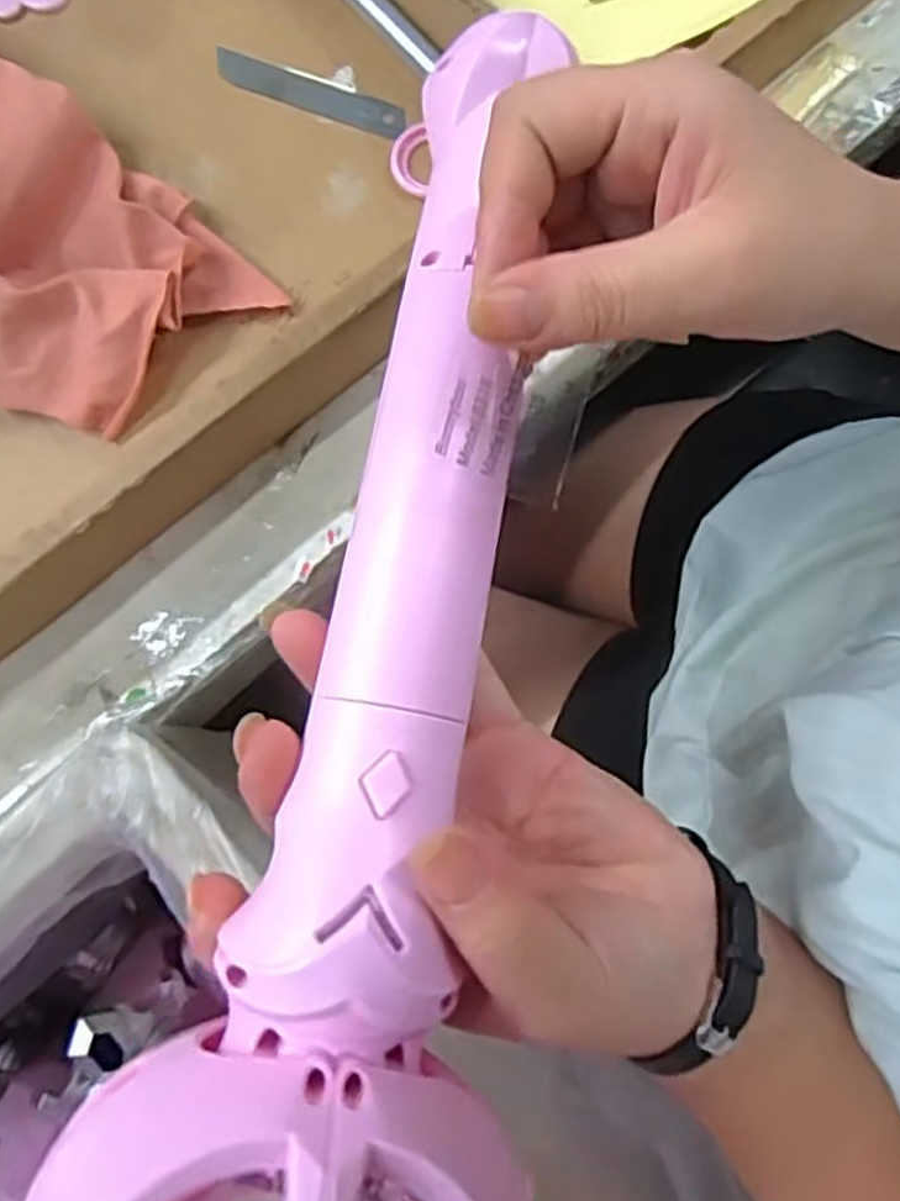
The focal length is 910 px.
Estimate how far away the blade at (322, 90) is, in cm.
42.5
